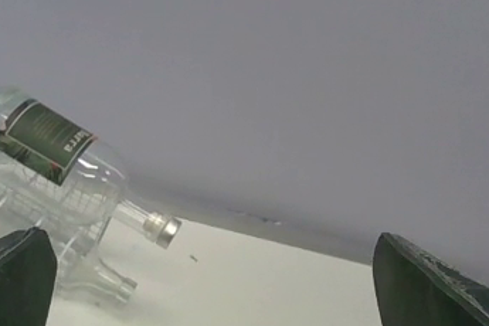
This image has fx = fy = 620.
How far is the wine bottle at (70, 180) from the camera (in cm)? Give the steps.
Physical span ≈ 8.8 cm
Edge pixels: (51, 212), (97, 137)
Span in the image = √((97 - 51)² + (212 - 137)²) = 88 px
Distance = focal length × physical span / span in the image = 620 × 8.8 / 88 = 62.0 cm
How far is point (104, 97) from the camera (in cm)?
79.0
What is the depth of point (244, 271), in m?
0.867
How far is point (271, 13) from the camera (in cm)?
72.3
